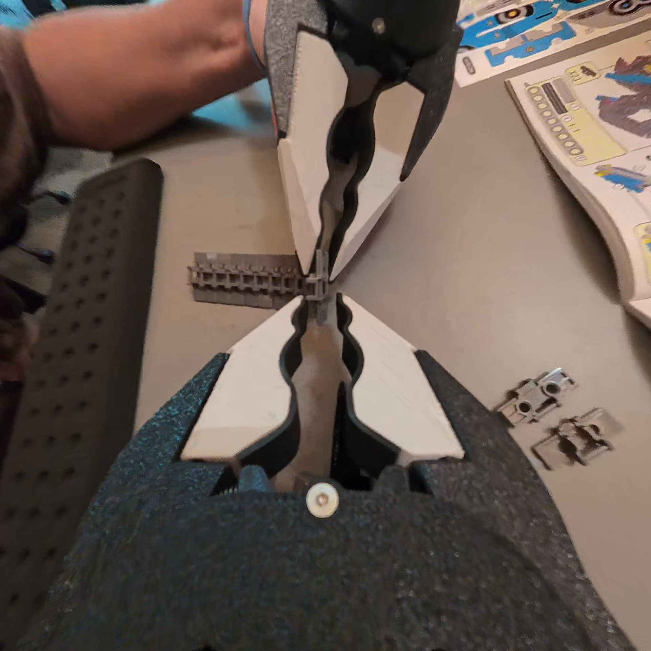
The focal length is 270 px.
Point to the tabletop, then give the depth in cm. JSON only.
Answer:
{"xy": [458, 246], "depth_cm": 17.8}

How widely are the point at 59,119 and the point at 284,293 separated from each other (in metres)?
0.311

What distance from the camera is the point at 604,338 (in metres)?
0.142

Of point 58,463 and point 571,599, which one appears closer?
point 571,599

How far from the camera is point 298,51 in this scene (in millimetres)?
116

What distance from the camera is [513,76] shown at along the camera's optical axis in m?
0.207

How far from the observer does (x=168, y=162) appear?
0.288 meters

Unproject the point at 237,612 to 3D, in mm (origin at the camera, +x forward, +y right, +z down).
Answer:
(39, -13, 41)

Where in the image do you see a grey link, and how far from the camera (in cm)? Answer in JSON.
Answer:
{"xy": [318, 289], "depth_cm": 14.3}

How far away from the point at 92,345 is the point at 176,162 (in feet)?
0.659

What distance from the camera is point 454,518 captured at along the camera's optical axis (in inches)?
1.92

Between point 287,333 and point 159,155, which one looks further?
point 159,155

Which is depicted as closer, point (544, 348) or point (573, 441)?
point (573, 441)

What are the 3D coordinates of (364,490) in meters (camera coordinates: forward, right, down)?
(0.147, 0.021, 0.089)

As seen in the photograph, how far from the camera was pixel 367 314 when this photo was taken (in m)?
0.115

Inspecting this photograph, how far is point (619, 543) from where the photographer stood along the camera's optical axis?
0.386ft

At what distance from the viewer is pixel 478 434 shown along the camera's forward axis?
6.8 centimetres

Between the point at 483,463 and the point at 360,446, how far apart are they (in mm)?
28

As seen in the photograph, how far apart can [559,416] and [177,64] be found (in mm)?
383
